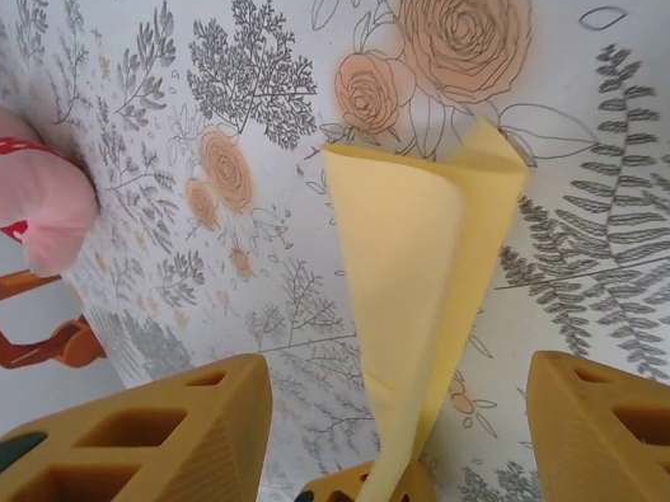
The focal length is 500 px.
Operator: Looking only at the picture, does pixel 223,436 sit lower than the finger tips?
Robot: yes
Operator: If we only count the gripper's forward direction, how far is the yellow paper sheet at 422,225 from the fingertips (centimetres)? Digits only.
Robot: 6.8
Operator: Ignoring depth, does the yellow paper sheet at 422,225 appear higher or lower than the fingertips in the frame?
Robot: higher
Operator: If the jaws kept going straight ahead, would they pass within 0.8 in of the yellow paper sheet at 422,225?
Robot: yes
